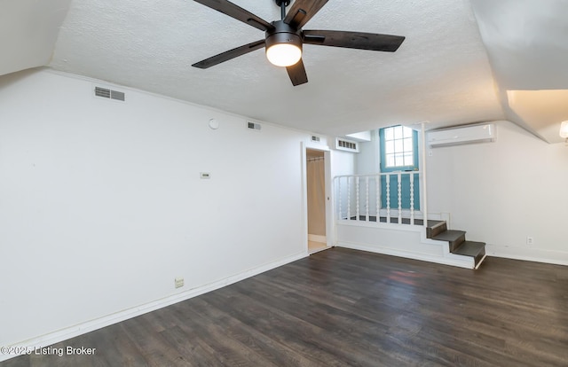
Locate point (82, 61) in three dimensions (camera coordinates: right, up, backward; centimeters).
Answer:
(-166, 101, -210)

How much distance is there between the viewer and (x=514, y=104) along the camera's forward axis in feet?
9.86

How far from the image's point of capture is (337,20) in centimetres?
166

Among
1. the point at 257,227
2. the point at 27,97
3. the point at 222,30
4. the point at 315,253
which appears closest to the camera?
the point at 222,30

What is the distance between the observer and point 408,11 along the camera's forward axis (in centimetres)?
157

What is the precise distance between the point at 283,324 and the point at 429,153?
4.31 m

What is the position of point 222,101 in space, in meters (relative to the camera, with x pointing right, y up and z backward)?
(-0.75, 1.00, -3.11)

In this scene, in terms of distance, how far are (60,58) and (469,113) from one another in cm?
487

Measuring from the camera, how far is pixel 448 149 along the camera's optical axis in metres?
4.80

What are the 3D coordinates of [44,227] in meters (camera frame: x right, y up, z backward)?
(-2.04, -0.37, -2.18)

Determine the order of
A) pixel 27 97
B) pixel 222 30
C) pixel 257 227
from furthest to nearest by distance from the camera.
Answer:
pixel 257 227, pixel 27 97, pixel 222 30

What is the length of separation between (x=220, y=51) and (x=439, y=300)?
3.30 m

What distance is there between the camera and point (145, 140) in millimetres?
2770

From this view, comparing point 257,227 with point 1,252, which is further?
point 257,227

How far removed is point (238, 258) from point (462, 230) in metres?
4.07

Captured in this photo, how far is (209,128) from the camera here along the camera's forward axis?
3.34 m

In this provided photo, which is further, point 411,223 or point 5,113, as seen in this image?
point 411,223

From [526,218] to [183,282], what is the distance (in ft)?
17.1

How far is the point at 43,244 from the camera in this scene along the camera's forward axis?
217 cm

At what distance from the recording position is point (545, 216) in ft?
12.9

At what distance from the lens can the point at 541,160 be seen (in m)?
3.96

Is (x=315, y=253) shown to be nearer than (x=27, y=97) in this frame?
No

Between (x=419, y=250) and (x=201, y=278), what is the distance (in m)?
3.51
